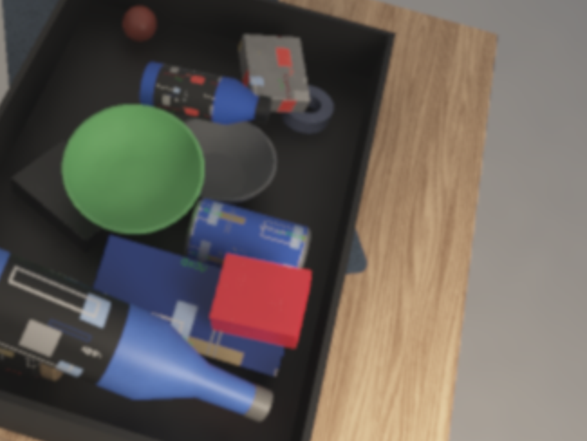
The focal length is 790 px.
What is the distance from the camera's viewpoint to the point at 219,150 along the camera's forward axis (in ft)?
3.101

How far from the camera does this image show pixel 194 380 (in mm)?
672

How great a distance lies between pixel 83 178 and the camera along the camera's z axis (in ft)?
2.736

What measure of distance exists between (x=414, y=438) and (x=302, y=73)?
1.467 ft

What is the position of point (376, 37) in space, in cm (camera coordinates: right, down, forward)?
(9.8, -22.5, 102.8)

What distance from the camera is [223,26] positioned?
105.4cm

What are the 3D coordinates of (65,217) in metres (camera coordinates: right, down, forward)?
(-0.241, -0.004, 0.820)

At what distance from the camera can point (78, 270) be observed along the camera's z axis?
2.678 feet

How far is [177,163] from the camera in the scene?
86.2 cm

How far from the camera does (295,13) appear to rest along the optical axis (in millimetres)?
1021

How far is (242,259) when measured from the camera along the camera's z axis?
0.748 metres

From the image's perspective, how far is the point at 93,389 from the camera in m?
0.743

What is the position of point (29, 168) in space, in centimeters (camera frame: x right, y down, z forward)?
(-28.9, -5.8, 84.7)

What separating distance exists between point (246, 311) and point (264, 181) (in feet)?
0.717
